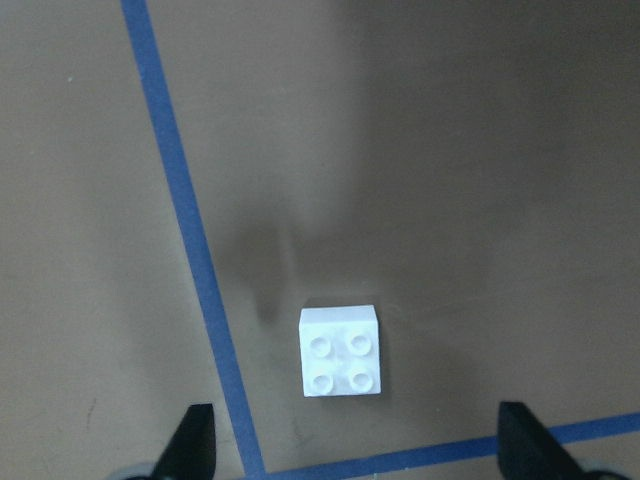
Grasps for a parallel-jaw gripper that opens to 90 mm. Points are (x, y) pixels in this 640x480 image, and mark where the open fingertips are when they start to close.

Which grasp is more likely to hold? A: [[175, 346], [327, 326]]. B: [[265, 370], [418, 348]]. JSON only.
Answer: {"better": "B", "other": "finger_hits_object"}

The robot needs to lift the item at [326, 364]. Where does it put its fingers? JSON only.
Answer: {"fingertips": [[277, 349], [401, 338]]}

